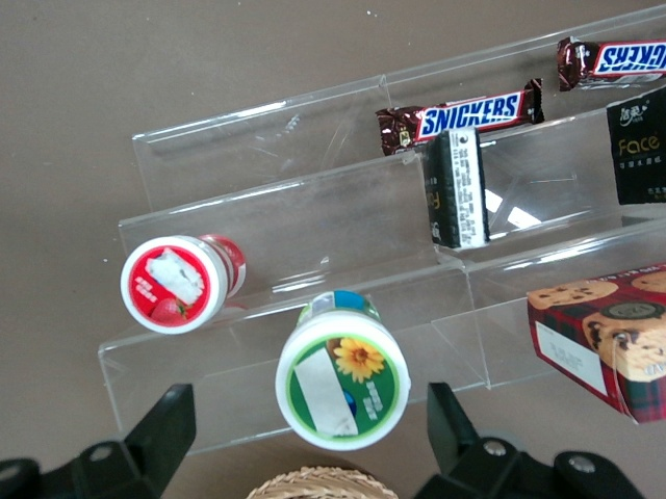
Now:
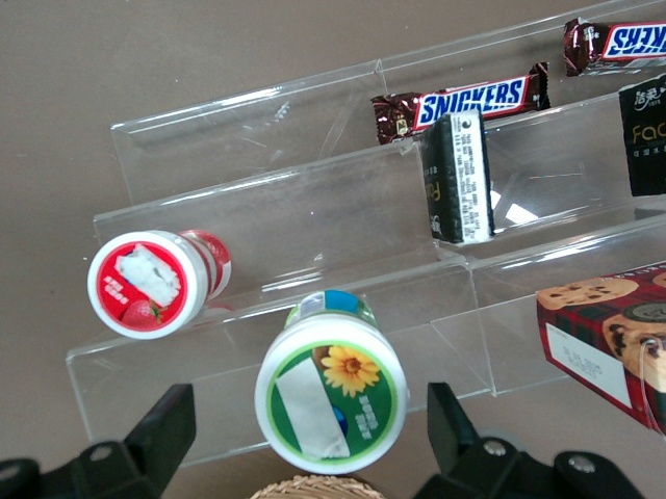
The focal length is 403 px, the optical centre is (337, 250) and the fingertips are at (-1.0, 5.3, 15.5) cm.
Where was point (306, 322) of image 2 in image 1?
[320, 318]
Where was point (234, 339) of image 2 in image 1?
[250, 335]
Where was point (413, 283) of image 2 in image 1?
[414, 284]
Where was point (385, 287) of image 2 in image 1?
[389, 288]
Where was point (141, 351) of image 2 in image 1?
[166, 346]
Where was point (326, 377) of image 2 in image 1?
[338, 365]
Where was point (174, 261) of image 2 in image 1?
[198, 263]
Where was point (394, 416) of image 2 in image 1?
[397, 399]
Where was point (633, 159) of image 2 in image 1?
[619, 170]
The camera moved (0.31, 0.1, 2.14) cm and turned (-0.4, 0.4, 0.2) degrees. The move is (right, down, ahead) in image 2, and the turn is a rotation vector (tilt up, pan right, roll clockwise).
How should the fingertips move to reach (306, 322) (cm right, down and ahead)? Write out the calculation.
Match in image 1: (320, 318)
Lens distortion: small
Corrected for the turn = (320, 318) rotated by (0.4, -0.4, -0.2) degrees = (317, 315)
Parallax in x = 317 − 306 = 11 px
Pixels from centre = 317 − 337 = -20 px
Depth = (focal length × move right − pixels from centre × move ahead) ÷ parallax = (403 × 0.31 − (-20) × 2.14) ÷ 11 = (124.93 − (-42.8)) ÷ 11 = 167.73 ÷ 11 = 15.2 cm
Right of the camera = (x − centre x) × depth ÷ focal length = (306 − 337) × 15.2 ÷ 403 = -1.2 cm
Down from the camera = (y − centre y) × depth ÷ focal length = (322 − 250) × 15.2 ÷ 403 = 2.7 cm
Offset = (right, down, depth) − fingertips = (-1.2, 2.7, 15.2) − (-1.0, 5.3, 15.5) = (-0.2, -2.6, -0.3) cm
Would closing now pinch that exact spot? no
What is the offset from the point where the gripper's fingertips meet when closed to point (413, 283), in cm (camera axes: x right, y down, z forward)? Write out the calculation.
Match in image 1: (414, 284)
Lens distortion: small
Corrected for the turn = (414, 284) rotated by (0.4, -0.4, -0.2) degrees = (411, 281)
Parallax in x = 411 − 413 = -2 px, too small to triangulate
Depth ≈ 22.5 cm
Right of the camera = (x − centre x) × depth ÷ focal length = (413 − 337) × 22.5 ÷ 403 = 4.2 cm
Down from the camera = (y − centre y) × depth ÷ focal length = (283 − 250) × 22.5 ÷ 403 = 1.8 cm
Offset = (right, down, depth) − fingertips = (4.2, 1.8, 22.5) − (-1.0, 5.3, 15.5) = (5.2, -3.5, 7.0) cm
Would closing now pinch that exact spot? no
